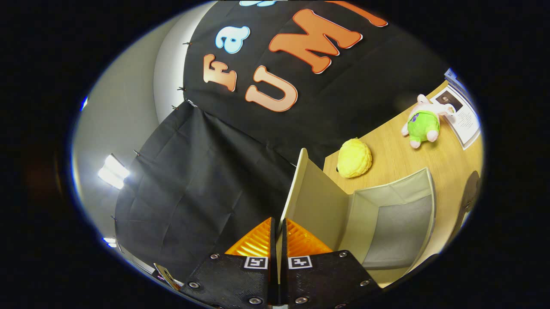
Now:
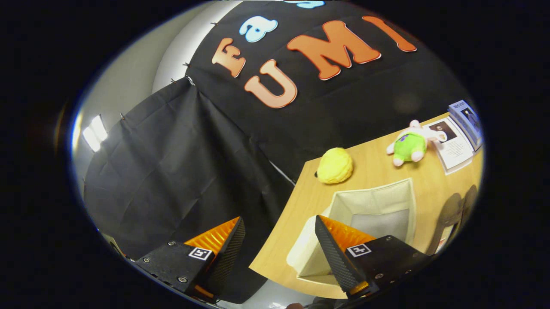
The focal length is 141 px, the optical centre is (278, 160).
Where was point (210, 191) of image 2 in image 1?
[241, 203]
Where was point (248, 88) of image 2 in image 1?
[249, 98]
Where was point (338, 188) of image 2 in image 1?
[361, 180]
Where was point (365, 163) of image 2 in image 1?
[383, 149]
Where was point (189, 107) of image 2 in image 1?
[199, 130]
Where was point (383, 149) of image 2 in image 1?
[398, 130]
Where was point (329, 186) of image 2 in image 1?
[352, 179]
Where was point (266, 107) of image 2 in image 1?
[273, 113]
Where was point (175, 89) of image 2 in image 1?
[179, 115]
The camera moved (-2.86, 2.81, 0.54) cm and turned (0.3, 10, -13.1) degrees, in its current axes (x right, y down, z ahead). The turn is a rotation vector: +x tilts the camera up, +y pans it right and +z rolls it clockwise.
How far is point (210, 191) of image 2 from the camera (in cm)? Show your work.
Match in image 1: (241, 203)
Lens distortion: too large to triangulate
Estimated depth ≈ 82.8 cm
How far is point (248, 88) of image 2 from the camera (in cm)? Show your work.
Match in image 1: (249, 98)
Lens distortion: too large to triangulate
Estimated depth ≈ 78.0 cm
